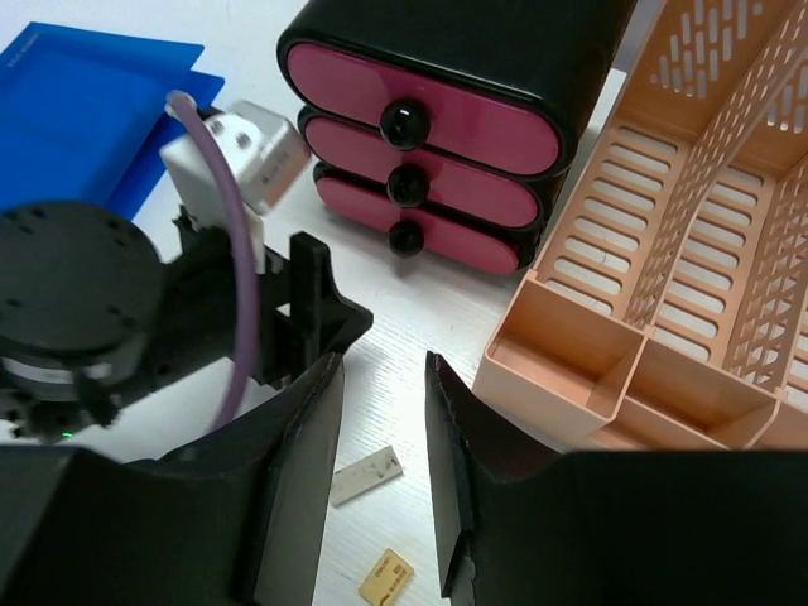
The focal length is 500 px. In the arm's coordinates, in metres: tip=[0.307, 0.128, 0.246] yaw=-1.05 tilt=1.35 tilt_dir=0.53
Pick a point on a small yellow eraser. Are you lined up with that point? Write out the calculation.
Small yellow eraser: at (392, 573)
Going straight down, the gripper lands at: (407, 477)
Offset right in the image ≈ -0.010 m
Offset up in the image ≈ -0.061 m
Image right, in the arm's axes = (cos(yaw), sin(yaw)) = (cos(-1.05), sin(-1.05)) = (0.498, -0.867)
Image up, in the arm's axes = (-sin(yaw), cos(yaw)) = (0.867, 0.498)
Move = offset right · image right + offset up · image up = -0.010 · (0.498, -0.867) + (-0.061) · (0.867, 0.498) = (-0.058, -0.022) m
Target = tip + move = (0.307, 0.128) + (-0.058, -0.022) = (0.249, 0.106) m
Length of the move = √((-0.058)² + (-0.022)²) = 0.062 m
Lined up (within 0.02 m)? 0.062 ≥ 0.02, so no
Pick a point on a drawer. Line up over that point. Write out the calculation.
Drawer: at (458, 186)
Going straight down, the gripper lands at: (407, 477)
Offset right in the image ≈ 0.037 m
Offset up in the image ≈ 0.176 m
Image right, in the arm's axes = (cos(yaw), sin(yaw)) = (cos(-1.05), sin(-1.05)) = (0.498, -0.867)
Image up, in the arm's axes = (-sin(yaw), cos(yaw)) = (0.867, 0.498)
Move = offset right · image right + offset up · image up = 0.037 · (0.498, -0.867) + 0.176 · (0.867, 0.498) = (0.171, 0.056) m
Target = tip + move = (0.307, 0.128) + (0.171, 0.056) = (0.478, 0.184) m
Length of the move = √(0.171² + 0.056²) = 0.180 m
Lined up before the move (within 0.02 m)? 0.180 ≥ 0.02, so no
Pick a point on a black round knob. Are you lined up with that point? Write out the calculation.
Black round knob: at (405, 119)
Going straight down, the gripper lands at: (407, 477)
Offset right in the image ≈ 0.003 m
Offset up in the image ≈ 0.175 m
Image right, in the arm's axes = (cos(yaw), sin(yaw)) = (cos(-1.05), sin(-1.05)) = (0.498, -0.867)
Image up, in the arm's axes = (-sin(yaw), cos(yaw)) = (0.867, 0.498)
Move = offset right · image right + offset up · image up = 0.003 · (0.498, -0.867) + 0.175 · (0.867, 0.498) = (0.153, 0.085) m
Target = tip + move = (0.307, 0.128) + (0.153, 0.085) = (0.460, 0.213) m
Length of the move = √(0.153² + 0.085²) = 0.175 m
Lined up (within 0.02 m)? 0.175 ≥ 0.02, so no
